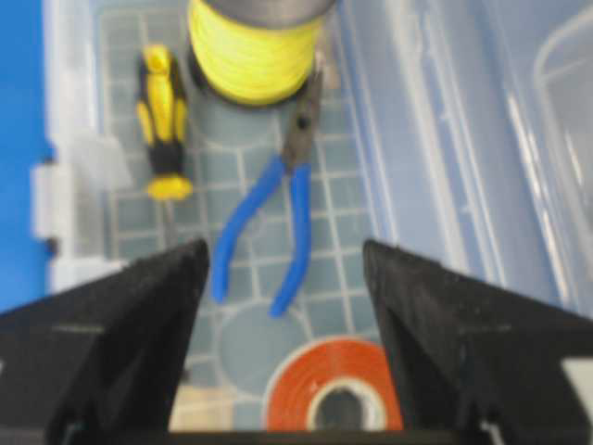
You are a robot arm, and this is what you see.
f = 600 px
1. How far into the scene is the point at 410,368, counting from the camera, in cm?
Around 12.3 cm.
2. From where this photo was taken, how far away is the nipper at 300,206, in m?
Around 0.349 m.
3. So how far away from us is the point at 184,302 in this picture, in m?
Around 0.132 m.
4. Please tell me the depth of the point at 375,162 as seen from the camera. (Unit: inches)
Around 14.3 in.
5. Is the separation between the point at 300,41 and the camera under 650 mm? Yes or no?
Yes.
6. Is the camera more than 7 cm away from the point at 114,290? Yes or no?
Yes.
